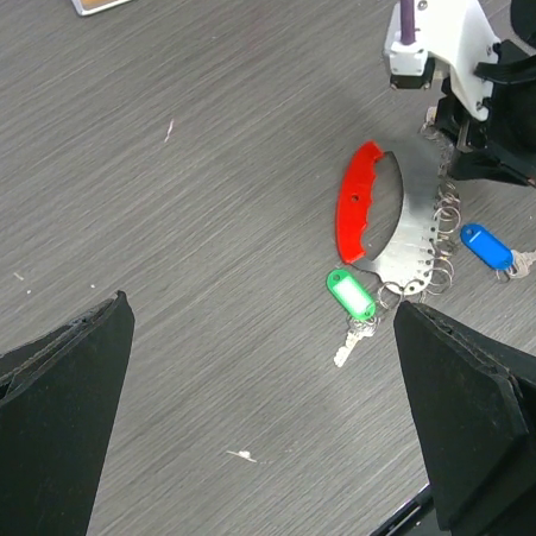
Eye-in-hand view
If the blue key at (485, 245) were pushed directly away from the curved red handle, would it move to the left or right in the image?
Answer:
Right
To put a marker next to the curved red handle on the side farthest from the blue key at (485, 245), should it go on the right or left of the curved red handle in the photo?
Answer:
Left
